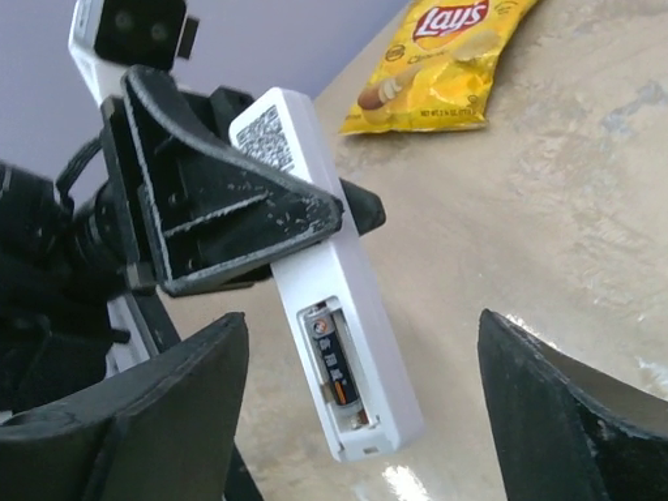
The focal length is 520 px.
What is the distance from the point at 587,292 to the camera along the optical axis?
351mm

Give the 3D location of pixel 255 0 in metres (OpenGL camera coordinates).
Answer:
(-0.088, 0.281, -0.587)

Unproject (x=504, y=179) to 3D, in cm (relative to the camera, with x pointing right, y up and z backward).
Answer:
(14.7, 6.1, -43.6)

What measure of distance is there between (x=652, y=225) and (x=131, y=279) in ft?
1.11

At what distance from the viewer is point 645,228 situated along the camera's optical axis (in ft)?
1.15

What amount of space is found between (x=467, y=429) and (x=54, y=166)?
19.71 inches

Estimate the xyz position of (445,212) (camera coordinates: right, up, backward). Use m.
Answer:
(0.100, 0.034, -0.453)

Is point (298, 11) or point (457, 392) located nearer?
point (457, 392)

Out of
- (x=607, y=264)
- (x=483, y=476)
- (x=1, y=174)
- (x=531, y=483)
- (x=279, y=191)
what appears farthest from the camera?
(x=607, y=264)

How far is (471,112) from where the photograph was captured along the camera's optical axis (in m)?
0.46

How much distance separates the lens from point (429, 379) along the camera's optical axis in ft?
1.26

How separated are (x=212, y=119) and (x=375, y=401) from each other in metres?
0.16

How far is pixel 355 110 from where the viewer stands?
550mm

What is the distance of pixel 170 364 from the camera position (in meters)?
0.10

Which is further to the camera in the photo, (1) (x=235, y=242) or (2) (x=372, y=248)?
(2) (x=372, y=248)

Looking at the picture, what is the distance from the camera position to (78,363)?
1.018 ft

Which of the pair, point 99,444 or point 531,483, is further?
point 531,483

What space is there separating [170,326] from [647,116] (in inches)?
20.08

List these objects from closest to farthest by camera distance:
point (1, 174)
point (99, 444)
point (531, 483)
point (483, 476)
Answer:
point (99, 444) → point (531, 483) → point (1, 174) → point (483, 476)

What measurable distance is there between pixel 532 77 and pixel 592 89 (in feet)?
0.20

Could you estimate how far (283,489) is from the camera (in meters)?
0.40

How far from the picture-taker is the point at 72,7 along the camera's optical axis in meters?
0.51

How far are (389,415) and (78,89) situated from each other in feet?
1.69
